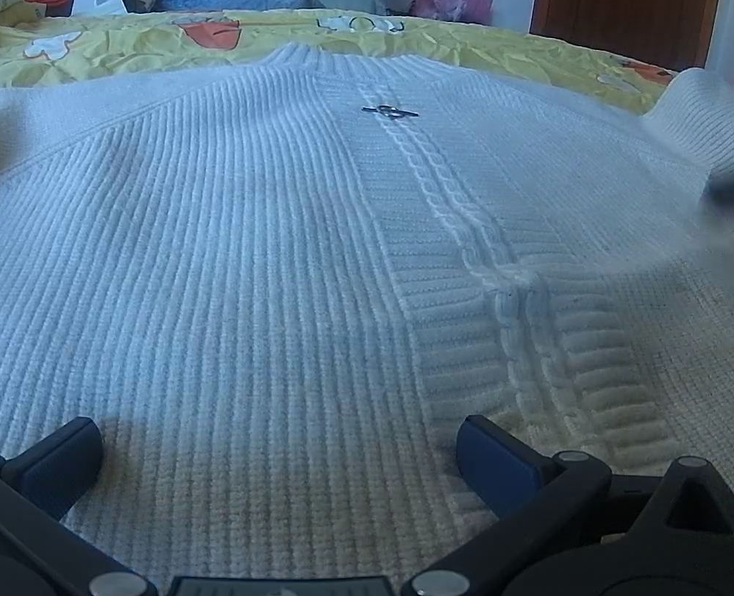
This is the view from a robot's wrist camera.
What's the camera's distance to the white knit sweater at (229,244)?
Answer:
about 0.21 metres
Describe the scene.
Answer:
A pale ribbed garment with a cable pattern and a small metal ornament near its collar is spread out flat. Behind it is yellow patterned fabric, with part of a brown wooden panel at the top right. Dark gripper jaws show at the bottom of the view.
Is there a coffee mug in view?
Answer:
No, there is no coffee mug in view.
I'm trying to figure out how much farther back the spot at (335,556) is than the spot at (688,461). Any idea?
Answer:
about 0.03 metres
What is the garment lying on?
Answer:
Yellow patterned fabric, like a bedspread
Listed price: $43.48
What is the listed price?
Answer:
$43.48
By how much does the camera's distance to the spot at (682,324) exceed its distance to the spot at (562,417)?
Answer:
about 0.05 metres
